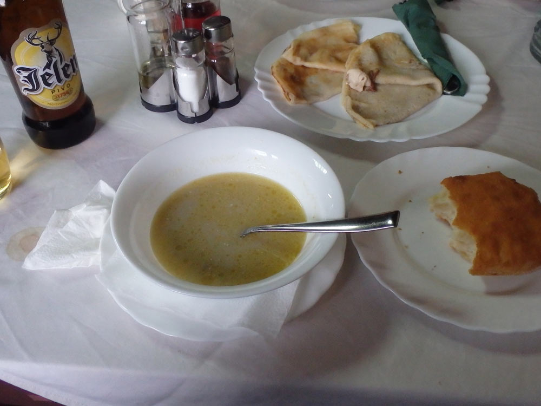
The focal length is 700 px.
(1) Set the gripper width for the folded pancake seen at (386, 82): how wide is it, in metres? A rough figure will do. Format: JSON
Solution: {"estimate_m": 0.10}
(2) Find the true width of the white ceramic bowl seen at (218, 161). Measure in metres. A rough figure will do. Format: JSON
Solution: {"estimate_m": 0.20}
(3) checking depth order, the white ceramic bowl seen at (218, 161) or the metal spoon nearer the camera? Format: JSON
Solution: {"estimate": "metal spoon"}
